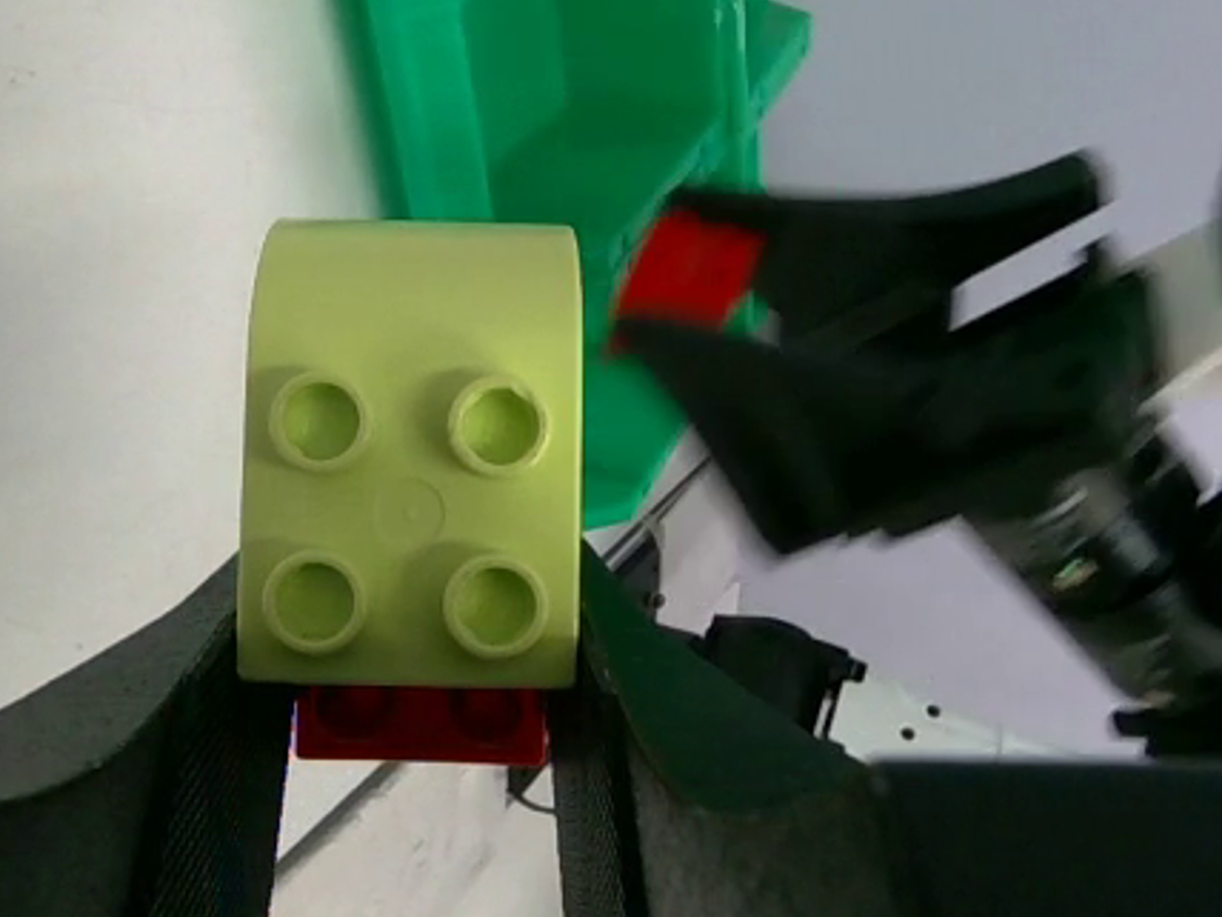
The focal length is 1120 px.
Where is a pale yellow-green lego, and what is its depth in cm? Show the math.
Pixel: (415, 444)
Edges: (406, 684), (418, 224)
Apparent span = √((418 - 406)² + (684 - 224)²) = 460 px
Actual span ≈ 4.5 cm
Depth = focal length · actual span / apparent span = 1120 · 4.5 / 460 = 11.0 cm
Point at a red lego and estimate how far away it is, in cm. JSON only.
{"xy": [421, 724], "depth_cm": 11.8}
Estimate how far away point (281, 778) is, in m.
0.128
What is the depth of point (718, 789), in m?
0.067
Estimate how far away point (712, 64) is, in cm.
48.6
